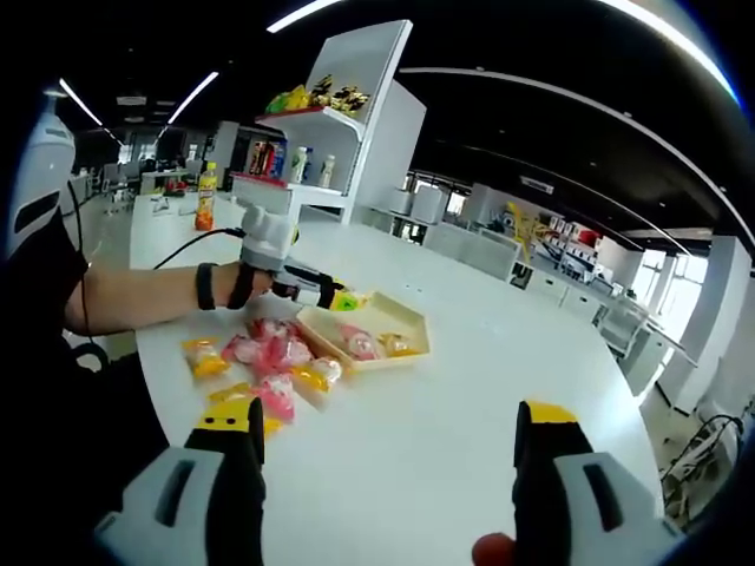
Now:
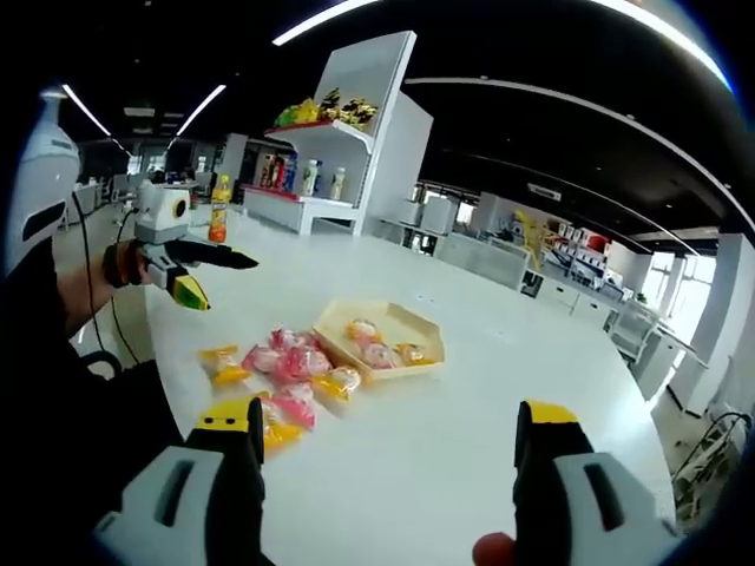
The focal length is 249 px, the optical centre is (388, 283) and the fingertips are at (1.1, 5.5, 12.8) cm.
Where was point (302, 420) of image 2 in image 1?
[281, 412]
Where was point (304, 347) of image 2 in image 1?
[286, 337]
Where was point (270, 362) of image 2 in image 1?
[251, 353]
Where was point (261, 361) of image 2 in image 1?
[242, 351]
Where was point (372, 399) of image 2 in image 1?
[354, 390]
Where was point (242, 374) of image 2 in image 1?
[222, 365]
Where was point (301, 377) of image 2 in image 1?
[281, 368]
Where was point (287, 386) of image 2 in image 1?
[266, 377]
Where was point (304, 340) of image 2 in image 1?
[286, 329]
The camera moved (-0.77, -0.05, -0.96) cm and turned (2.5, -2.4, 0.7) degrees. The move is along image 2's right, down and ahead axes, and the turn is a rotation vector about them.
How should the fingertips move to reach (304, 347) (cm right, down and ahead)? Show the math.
In image 1: (286, 337)
Lens distortion: small
Corrected for the turn = (286, 337) rotated by (-2.5, 2.4, -0.7) degrees = (298, 349)
Parallax in x = 298 - 304 = -6 px, too small to triangulate
Estimated depth ≈ 29.6 cm
Right of the camera ≈ -10.5 cm
Down from the camera ≈ 8.0 cm
Offset = (right, down, depth) - fingertips = (-10.5, 8.0, 29.6) - (1.1, 5.5, 12.8) = (-11.6, 2.5, 16.8) cm
Between the fingers? no
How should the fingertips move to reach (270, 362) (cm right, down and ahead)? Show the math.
In image 1: (251, 353)
Lens distortion: too large to triangulate
Estimated depth ≈ 26.2 cm
Right of the camera ≈ -13.9 cm
Down from the camera ≈ 9.4 cm
Offset = (right, down, depth) - fingertips = (-13.9, 9.4, 26.2) - (1.1, 5.5, 12.8) = (-15.0, 3.9, 13.4) cm
Between the fingers? no
